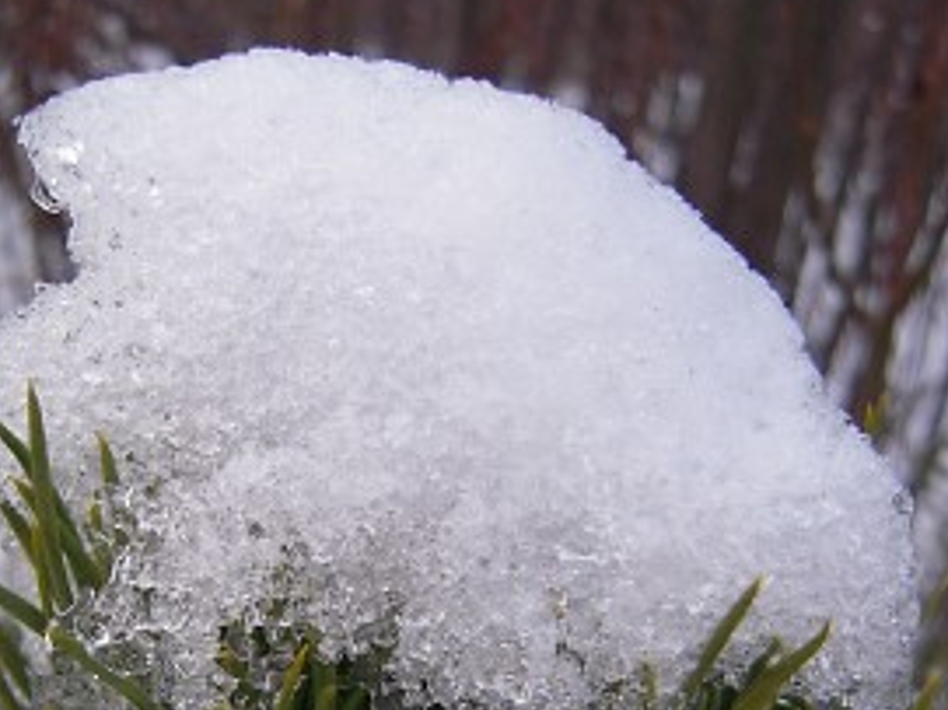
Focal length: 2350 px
What's the camera's distance to the frozen ice chunk? (in meters) Just the number.
0.200

